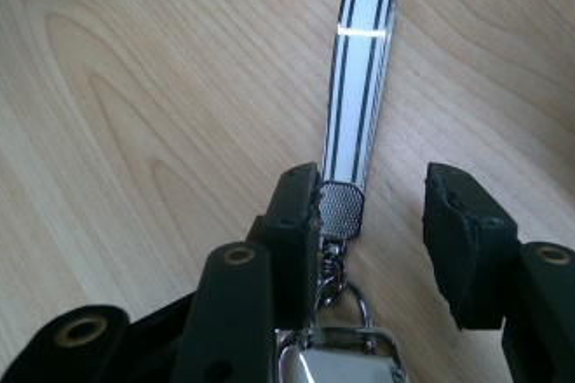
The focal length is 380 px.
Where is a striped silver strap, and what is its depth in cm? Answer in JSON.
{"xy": [366, 4], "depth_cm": 12.2}
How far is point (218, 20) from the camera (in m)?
0.15
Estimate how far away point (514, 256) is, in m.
0.07
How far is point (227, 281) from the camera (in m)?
0.06
